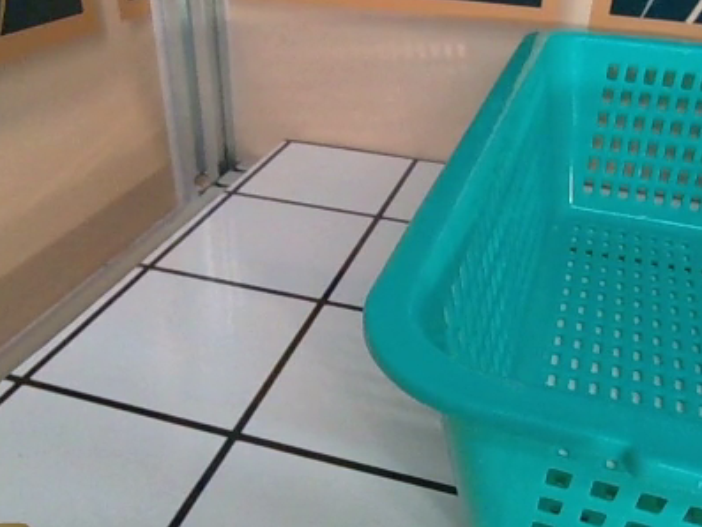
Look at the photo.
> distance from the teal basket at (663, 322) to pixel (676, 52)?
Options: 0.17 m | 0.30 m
0.17 m
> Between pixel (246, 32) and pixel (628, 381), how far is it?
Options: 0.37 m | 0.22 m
0.37 m
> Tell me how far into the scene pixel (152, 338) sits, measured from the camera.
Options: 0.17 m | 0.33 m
0.33 m
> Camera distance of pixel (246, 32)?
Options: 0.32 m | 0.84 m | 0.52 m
0.52 m
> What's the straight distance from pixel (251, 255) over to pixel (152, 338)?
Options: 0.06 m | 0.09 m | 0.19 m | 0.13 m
0.09 m
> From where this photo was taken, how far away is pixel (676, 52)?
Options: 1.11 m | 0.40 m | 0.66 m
0.40 m
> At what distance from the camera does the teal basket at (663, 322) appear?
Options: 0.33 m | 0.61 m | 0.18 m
0.33 m
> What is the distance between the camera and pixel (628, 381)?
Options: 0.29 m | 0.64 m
0.29 m
